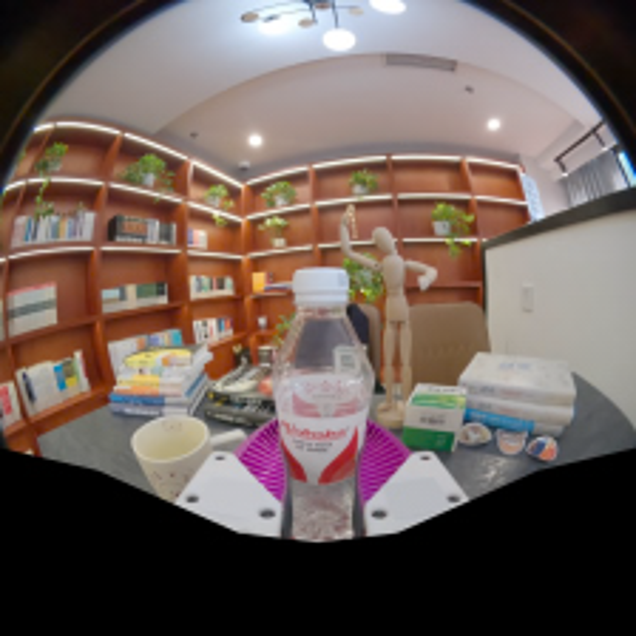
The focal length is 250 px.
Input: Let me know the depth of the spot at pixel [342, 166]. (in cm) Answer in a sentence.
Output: The spot at pixel [342, 166] lies at roughly 212.5 cm from the camera.
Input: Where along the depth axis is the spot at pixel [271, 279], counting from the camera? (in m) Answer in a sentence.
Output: In this image, the depth of the spot at pixel [271, 279] is roughly 2.574 m.
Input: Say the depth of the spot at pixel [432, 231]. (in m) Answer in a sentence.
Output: From the lens, the spot at pixel [432, 231] is about 2.071 m away.
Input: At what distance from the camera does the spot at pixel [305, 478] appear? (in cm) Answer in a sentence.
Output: The distance from the camera to the spot at pixel [305, 478] is 11.1 cm.
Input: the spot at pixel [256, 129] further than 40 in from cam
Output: yes
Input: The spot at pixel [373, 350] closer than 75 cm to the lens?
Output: no
